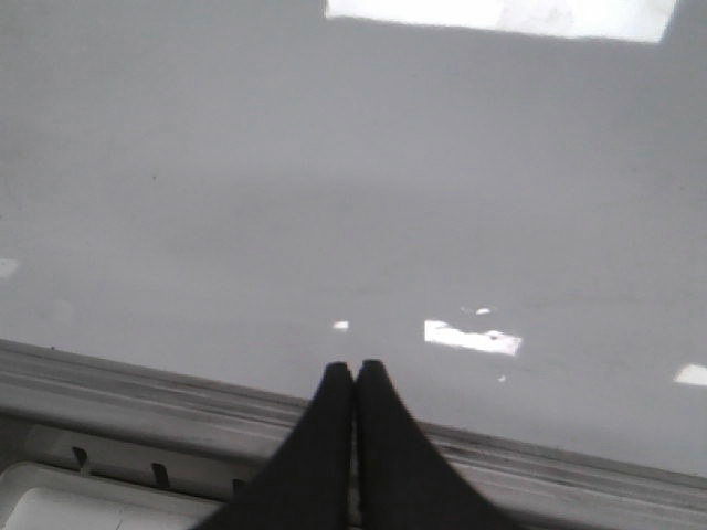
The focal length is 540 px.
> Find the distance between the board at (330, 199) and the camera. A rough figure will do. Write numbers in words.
Six inches.
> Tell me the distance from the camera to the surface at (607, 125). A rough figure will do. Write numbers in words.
Six inches.
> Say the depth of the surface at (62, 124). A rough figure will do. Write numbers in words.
Six inches.
